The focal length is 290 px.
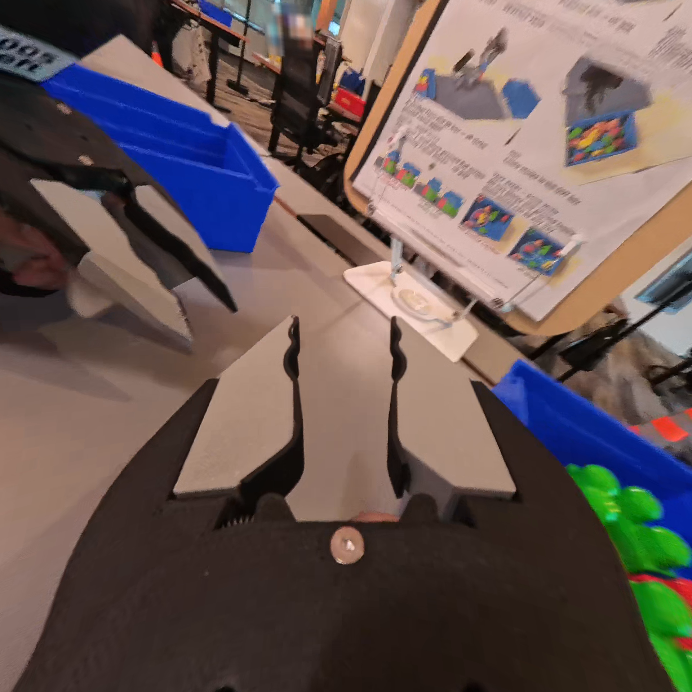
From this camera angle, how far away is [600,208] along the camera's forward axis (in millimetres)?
273

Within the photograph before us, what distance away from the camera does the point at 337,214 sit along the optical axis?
661mm

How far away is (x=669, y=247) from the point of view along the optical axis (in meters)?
0.258

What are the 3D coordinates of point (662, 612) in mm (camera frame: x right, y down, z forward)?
(195, 165, 179)

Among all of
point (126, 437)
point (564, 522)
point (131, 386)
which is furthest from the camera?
point (131, 386)

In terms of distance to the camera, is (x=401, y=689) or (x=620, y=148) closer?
(x=401, y=689)

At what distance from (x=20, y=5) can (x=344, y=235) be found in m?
0.499

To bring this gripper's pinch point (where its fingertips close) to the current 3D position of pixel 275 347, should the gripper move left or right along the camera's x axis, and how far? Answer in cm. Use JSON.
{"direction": "left", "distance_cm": 2.6}

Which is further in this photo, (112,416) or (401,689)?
(112,416)

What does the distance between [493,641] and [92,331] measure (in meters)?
0.303

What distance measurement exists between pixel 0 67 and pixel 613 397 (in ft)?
11.907

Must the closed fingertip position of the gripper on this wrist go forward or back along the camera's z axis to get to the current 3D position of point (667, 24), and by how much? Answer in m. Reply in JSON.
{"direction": "forward", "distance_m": 0.077}

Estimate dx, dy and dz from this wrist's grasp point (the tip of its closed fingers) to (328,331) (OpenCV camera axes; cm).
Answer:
(-2.1, -0.3, 20.7)

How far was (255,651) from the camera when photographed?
0.128 feet

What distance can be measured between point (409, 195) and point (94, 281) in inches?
12.85

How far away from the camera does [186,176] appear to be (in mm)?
290

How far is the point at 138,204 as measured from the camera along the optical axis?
187mm

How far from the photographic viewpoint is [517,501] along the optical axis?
60mm

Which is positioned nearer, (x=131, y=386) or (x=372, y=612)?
(x=372, y=612)

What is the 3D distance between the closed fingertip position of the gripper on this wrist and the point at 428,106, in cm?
31.8

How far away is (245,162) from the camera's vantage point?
417 millimetres

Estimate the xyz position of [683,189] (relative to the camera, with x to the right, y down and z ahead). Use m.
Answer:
(0.285, -0.132, 0.245)

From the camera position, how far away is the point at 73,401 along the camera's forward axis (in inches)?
7.74

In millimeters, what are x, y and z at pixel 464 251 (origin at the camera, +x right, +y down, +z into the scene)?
(136, -109, 335)

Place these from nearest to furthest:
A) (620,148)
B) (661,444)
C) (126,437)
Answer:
(126,437)
(620,148)
(661,444)

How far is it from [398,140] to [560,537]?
0.406 m

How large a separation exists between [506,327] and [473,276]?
161.0 centimetres
